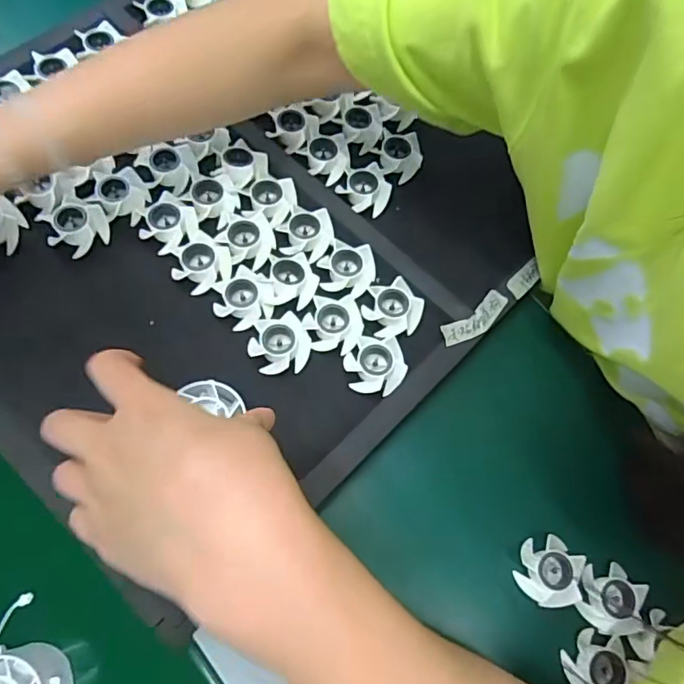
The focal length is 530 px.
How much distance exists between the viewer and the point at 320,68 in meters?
0.342

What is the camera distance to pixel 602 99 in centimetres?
25.0

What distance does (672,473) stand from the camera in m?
0.269

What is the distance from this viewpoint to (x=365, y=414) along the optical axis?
359mm

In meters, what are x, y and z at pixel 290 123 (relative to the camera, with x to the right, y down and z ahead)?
(-0.040, -0.176, 0.444)

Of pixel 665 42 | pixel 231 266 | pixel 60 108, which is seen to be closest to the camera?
pixel 665 42

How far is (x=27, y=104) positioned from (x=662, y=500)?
0.402 m

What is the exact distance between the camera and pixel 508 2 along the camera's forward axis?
0.795ft

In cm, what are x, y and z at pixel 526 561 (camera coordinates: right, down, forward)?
(11.9, 14.0, 32.8)

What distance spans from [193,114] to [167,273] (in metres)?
0.113

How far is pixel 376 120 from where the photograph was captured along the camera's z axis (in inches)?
17.41

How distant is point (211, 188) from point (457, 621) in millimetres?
357

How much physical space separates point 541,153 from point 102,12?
386mm

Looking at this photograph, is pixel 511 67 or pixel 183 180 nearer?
pixel 511 67

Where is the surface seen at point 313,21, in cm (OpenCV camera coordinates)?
(-1.5, -18.9, 32.7)

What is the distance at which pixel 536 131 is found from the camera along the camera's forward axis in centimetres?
28.8

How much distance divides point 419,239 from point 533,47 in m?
0.184

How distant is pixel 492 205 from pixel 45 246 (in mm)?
338

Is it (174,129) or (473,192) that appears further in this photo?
(473,192)

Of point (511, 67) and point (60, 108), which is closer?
point (511, 67)

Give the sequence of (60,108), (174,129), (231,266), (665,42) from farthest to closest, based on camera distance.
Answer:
(231,266), (174,129), (60,108), (665,42)

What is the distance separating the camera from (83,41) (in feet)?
1.498

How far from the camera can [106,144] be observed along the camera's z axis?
1.094ft
